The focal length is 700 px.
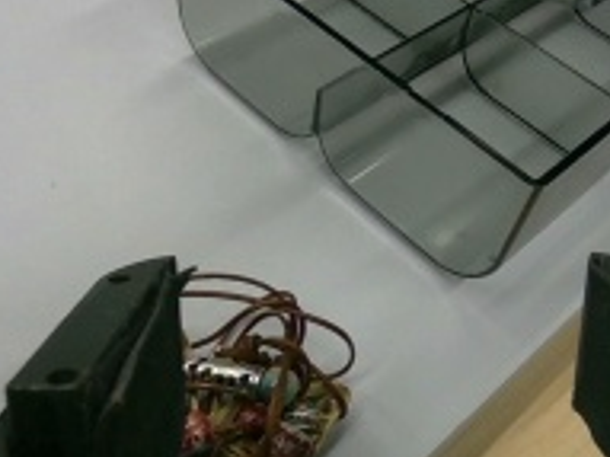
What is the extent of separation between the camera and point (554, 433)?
0.171 m

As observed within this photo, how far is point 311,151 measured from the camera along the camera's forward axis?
0.200 m

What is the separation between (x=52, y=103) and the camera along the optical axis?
20.4 centimetres

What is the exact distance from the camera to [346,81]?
0.164 metres

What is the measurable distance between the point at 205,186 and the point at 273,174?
1.9 centimetres

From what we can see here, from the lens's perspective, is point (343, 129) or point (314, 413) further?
point (343, 129)

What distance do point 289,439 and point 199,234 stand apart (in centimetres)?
6.5

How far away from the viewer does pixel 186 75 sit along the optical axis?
21.7cm

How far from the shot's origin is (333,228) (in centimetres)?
18.4

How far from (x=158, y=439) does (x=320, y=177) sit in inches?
4.70

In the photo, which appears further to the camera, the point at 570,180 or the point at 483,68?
the point at 483,68

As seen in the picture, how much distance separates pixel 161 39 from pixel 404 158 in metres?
0.103

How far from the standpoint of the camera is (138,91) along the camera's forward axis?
210mm

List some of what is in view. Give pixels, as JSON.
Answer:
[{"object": "beaded bracelet", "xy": [234, 452]}]

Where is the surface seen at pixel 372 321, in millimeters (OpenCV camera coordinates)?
(16, 23, 168)

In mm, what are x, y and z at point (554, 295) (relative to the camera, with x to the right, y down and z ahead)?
(65, 17, 177)

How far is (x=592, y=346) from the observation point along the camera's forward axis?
9.1 cm

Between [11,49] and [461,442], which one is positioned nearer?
[461,442]
